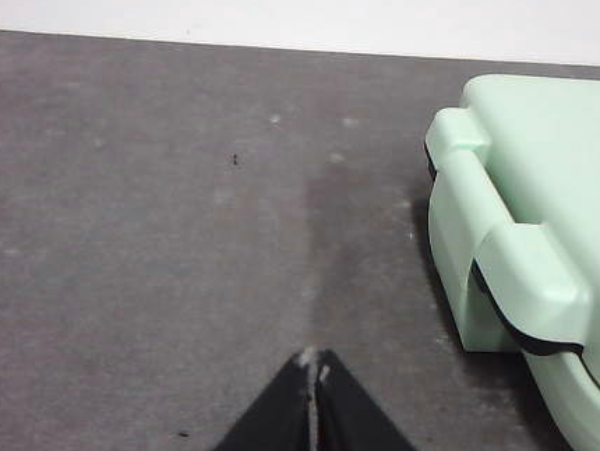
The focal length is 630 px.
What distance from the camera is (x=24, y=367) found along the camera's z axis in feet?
0.930

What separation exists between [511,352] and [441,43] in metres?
0.483

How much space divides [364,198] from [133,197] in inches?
5.99

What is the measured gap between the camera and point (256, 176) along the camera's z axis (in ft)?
1.462

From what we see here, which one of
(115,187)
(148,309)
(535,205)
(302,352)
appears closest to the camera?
(535,205)

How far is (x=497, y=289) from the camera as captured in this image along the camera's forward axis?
247mm

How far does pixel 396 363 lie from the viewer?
11.76 inches

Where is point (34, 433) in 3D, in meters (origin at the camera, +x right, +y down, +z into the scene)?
(-0.105, 0.082, 0.255)

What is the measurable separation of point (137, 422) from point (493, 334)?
6.42 inches

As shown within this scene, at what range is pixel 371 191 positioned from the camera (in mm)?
438

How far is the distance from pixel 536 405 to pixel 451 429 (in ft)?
0.145

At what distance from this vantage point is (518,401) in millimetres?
283

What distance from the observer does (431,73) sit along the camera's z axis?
660 mm

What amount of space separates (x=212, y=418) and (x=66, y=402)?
6.1cm

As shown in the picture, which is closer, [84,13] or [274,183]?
[274,183]

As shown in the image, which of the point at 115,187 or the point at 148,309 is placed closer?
the point at 148,309

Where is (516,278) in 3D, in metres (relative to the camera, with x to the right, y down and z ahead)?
(0.081, 0.020, 0.235)

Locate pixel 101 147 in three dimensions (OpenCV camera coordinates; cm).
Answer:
(-14.6, -5.7, 46.9)

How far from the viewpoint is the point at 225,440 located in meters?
0.088

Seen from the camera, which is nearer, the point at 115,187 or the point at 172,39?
the point at 115,187

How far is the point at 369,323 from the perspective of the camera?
1.056 ft

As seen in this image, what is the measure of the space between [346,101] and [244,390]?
36.0 centimetres

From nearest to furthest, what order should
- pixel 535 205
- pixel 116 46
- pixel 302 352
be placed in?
1. pixel 535 205
2. pixel 302 352
3. pixel 116 46
